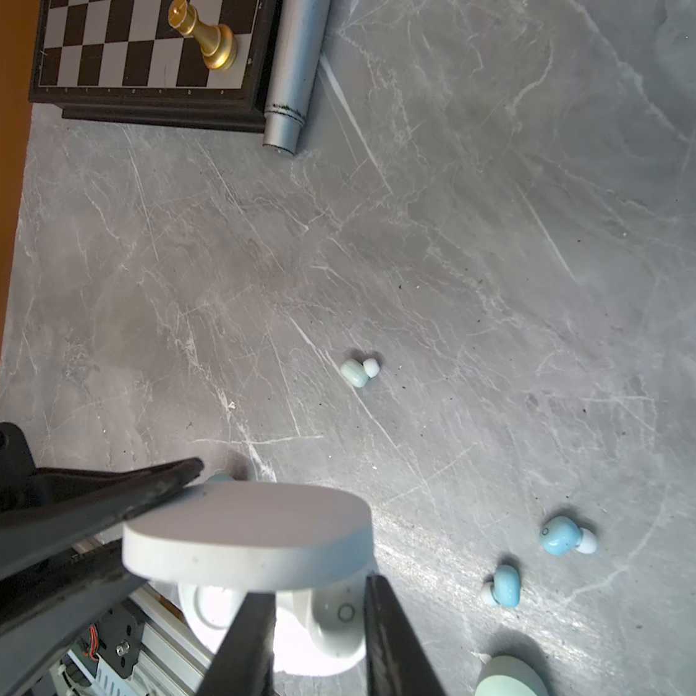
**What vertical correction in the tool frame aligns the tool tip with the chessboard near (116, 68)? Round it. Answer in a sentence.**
In the end effector frame, the vertical misalignment between the approach axis and the chessboard is 0.14m up.

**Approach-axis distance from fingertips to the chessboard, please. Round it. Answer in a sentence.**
Moving straight along its axis, the tool tip reaches the level of the chessboard after 0.39m.

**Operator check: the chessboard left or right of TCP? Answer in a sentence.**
To center on the chessboard, the arm must translate left.

